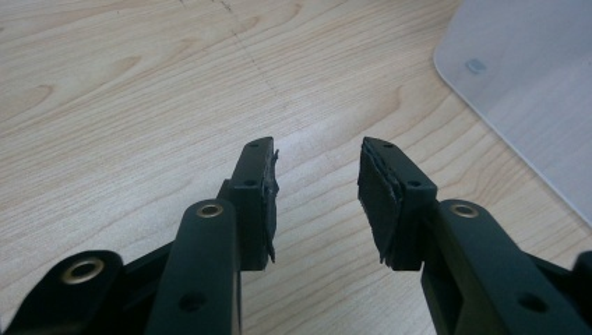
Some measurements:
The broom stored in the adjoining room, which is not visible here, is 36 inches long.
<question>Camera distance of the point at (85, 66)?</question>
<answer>18.2 cm</answer>
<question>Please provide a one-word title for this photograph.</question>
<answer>Gripper</answer>
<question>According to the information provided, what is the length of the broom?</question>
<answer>36 inches</answer>
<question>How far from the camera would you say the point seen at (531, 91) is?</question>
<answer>19.0 cm</answer>
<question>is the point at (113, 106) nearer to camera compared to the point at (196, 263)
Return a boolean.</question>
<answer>false</answer>
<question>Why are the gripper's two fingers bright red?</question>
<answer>They are black, not red.</answer>
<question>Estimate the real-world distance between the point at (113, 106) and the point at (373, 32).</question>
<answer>17.2 cm</answer>
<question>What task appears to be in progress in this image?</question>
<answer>No particular task is evident, as the open gripper is merely positioned above a wood-grain surface holding nothing.</answer>
